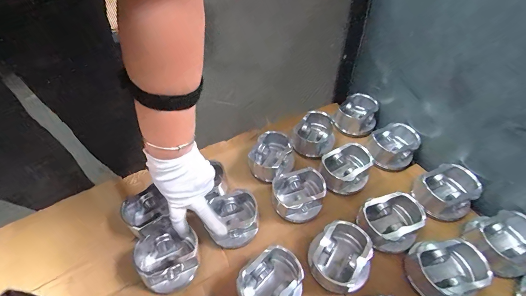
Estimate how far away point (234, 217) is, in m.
0.441
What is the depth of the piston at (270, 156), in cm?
53.8
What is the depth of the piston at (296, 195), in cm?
48.6
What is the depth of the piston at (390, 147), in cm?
54.6
